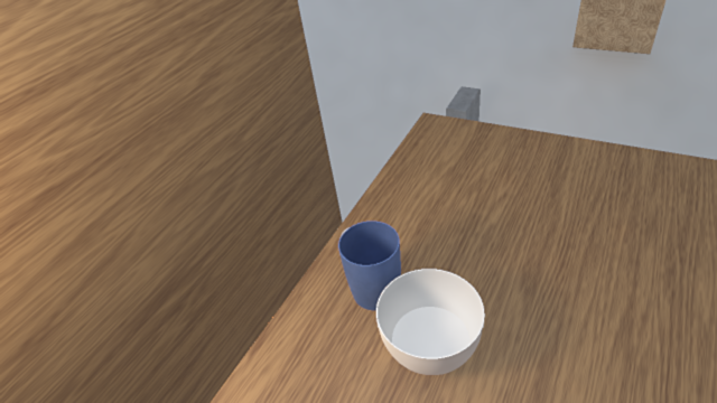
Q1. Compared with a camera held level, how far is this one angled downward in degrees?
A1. 41 degrees

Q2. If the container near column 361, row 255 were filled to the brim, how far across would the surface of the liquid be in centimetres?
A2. 10 cm

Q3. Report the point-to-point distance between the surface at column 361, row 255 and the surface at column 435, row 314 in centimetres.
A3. 17 cm

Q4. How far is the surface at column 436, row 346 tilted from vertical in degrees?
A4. 90 degrees

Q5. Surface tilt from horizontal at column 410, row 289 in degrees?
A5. 79 degrees

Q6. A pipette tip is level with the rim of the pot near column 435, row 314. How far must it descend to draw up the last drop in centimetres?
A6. 8 cm

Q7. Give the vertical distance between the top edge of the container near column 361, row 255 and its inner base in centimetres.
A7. 13 cm

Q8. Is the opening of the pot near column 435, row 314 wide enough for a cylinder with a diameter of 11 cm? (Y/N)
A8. Y

